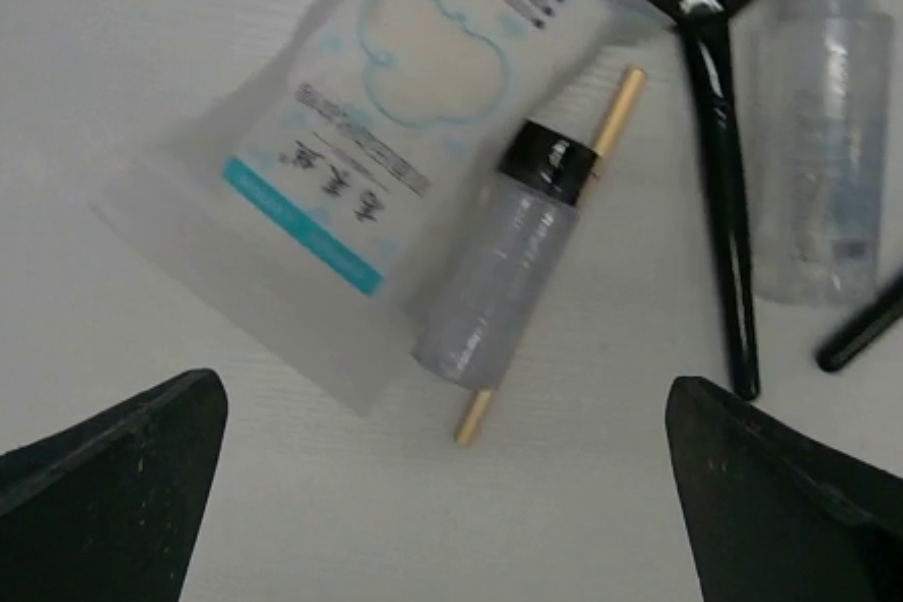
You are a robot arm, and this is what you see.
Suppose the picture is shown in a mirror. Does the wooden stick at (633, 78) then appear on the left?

yes

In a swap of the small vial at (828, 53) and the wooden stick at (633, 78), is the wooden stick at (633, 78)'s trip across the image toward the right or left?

right

